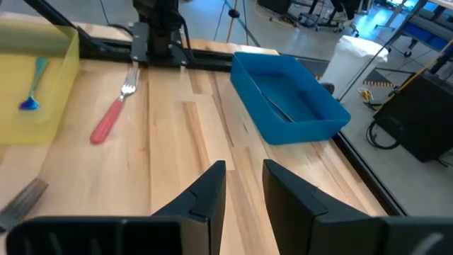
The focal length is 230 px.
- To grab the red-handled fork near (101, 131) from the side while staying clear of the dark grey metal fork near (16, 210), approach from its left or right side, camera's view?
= right
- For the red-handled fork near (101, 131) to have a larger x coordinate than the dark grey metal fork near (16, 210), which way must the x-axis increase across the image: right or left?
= right
